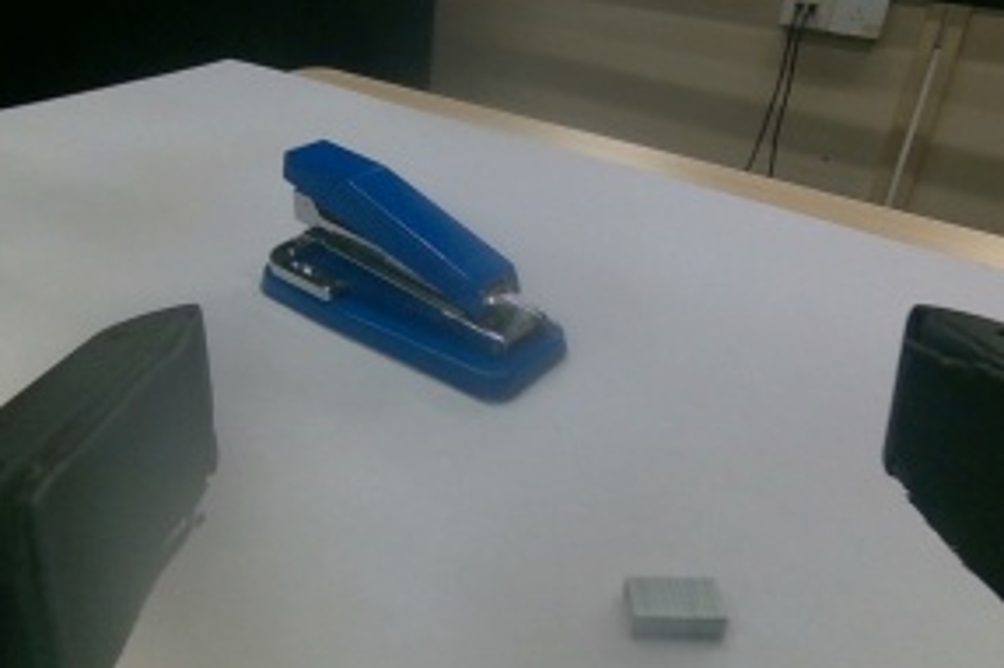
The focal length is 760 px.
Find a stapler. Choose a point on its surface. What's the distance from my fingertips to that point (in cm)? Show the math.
Where the fingertips would meet: pixel (541, 330), depth ≈ 11.2 cm
Stapler: pixel (386, 274), depth ≈ 30.2 cm
Forward = object depth - fingertip depth = 30.2 - 11.2 = 19.0 cm
Right of the fingertips ≈ -4.6 cm
Down from the fingertips ≈ -1.1 cm
Total distance = √(forward² + right² + down²) = √(19.0² + (-4.6)² + (-1.1)²) = 19.6 cm
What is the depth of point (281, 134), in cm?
51.3
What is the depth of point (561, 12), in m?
1.61
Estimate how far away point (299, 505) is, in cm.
22.6
